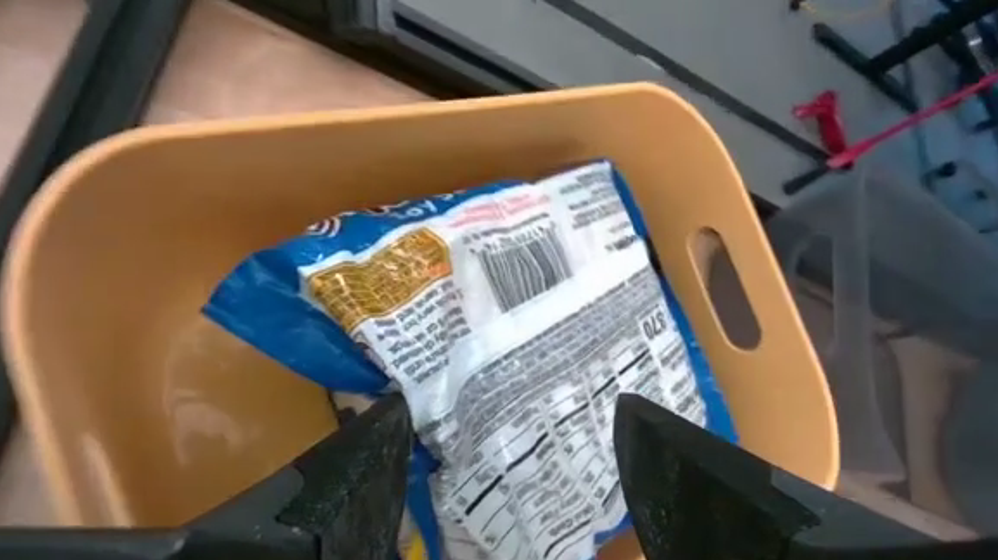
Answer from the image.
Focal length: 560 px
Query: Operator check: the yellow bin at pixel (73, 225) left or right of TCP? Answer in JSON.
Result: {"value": "left"}
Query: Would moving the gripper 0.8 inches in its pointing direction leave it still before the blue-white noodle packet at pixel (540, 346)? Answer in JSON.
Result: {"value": true}
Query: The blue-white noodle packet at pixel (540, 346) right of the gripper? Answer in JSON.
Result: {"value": true}
